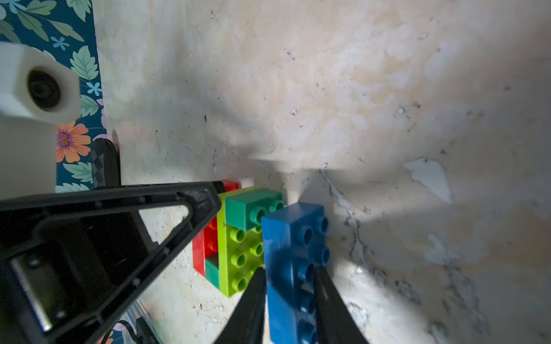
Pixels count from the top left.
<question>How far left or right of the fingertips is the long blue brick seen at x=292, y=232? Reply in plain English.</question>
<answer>The off-center distance of the long blue brick seen at x=292, y=232 from the gripper centerline is 0.003 meters right.</answer>
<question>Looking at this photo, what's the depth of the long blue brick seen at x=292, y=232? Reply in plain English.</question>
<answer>The long blue brick seen at x=292, y=232 has a depth from the camera of 0.085 meters.</answer>
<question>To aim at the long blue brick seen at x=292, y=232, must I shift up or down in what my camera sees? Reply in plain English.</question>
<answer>Per the wrist feed, pointing the jaws at the long blue brick seen at x=292, y=232 needs a move up.</answer>
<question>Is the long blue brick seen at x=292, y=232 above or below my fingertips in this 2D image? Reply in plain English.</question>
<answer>In the 2D image, the long blue brick seen at x=292, y=232 is above the fingertips.</answer>
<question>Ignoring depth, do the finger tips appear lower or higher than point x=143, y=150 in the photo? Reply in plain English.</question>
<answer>In the photo, the finger tips appear lower than point x=143, y=150.</answer>
